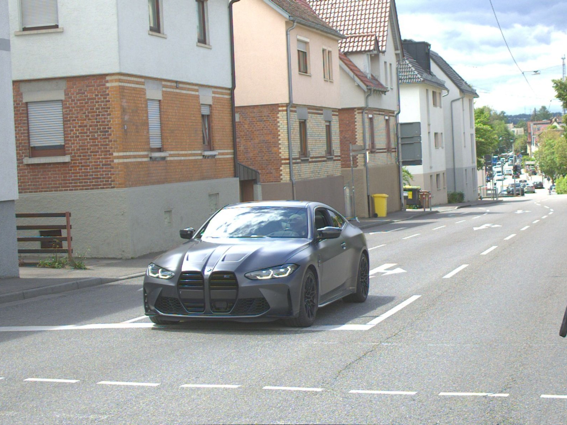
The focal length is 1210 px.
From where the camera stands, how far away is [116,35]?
28227 mm

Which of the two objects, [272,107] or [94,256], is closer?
[94,256]

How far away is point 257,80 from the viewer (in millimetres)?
43088

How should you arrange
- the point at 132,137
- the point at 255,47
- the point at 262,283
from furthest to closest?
the point at 255,47, the point at 132,137, the point at 262,283

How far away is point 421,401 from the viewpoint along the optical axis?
8.77 meters

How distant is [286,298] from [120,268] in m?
13.1

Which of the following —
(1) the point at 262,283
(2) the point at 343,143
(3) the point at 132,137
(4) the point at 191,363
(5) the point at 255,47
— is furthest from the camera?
(2) the point at 343,143

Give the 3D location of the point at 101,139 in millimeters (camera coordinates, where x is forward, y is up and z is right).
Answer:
(28617, 1703, -4286)

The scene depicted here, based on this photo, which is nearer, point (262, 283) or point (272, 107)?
point (262, 283)

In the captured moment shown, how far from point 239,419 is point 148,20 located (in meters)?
22.2

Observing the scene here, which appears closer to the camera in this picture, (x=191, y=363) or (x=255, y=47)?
(x=191, y=363)

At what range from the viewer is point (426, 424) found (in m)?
7.93

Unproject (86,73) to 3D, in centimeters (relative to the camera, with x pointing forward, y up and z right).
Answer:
(2849, 325, -463)

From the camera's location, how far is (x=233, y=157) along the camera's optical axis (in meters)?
35.5

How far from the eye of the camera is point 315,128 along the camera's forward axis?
1794 inches

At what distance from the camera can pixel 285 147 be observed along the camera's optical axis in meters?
43.0

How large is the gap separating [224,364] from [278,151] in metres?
32.4

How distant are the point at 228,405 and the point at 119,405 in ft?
2.69

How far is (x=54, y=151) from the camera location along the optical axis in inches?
1142

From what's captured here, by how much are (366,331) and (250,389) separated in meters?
3.87

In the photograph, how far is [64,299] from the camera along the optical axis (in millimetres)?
19026

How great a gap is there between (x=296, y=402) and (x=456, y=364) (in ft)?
7.73

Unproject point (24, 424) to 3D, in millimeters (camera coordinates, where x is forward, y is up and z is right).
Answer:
(8170, -1421, -1740)
